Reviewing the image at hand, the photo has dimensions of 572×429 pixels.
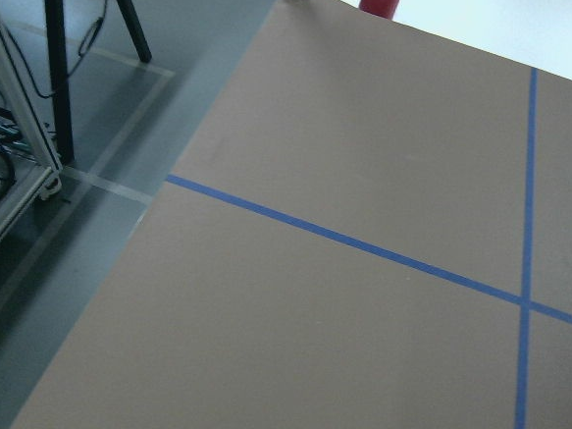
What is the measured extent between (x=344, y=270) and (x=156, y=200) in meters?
0.205

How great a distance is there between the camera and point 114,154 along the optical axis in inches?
59.35

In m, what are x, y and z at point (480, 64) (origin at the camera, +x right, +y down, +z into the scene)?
(0.283, -0.219, 0.657)

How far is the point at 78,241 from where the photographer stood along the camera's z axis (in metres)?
1.331

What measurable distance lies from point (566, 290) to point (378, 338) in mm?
222

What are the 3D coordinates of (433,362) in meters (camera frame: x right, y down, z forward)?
(0.137, 0.138, 0.422)

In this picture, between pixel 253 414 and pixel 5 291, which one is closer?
pixel 253 414

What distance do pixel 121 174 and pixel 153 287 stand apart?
114.0 cm

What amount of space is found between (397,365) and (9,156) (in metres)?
1.283

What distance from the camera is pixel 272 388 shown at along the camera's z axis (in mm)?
392

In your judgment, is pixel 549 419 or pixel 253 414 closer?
pixel 253 414

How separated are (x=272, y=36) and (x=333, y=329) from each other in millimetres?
407

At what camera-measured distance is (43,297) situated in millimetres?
1230

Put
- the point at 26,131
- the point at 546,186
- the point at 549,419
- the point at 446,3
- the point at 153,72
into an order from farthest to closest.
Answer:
the point at 153,72
the point at 26,131
the point at 446,3
the point at 546,186
the point at 549,419

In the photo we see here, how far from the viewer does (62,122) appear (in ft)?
4.472

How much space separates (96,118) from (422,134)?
132.1cm

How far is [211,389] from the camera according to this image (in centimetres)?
38.5

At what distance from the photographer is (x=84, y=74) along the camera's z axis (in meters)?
1.677

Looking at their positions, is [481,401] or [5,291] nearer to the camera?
[481,401]

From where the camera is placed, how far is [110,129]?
1559mm

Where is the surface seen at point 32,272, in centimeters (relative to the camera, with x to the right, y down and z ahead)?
(-69.5, 15.9, 126.2)

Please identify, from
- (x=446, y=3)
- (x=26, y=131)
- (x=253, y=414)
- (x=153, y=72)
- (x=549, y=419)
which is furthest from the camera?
(x=153, y=72)

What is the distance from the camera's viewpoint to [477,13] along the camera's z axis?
891 millimetres
